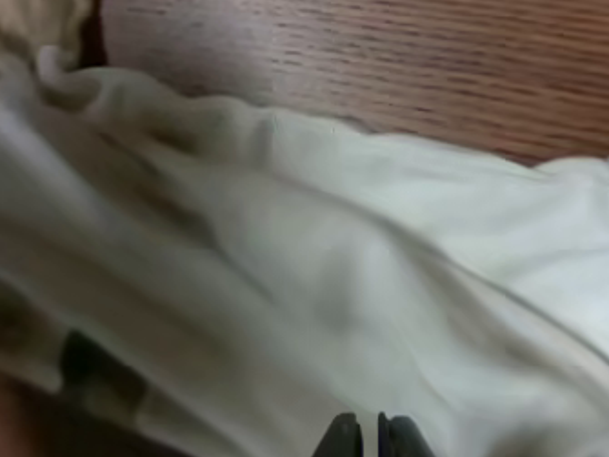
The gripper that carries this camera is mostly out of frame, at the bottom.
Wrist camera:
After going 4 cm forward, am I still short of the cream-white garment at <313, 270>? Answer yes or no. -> yes
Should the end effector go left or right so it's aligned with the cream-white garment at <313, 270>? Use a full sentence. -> To bring the tool in line with the cream-white garment at <313, 270>, nudge it left.
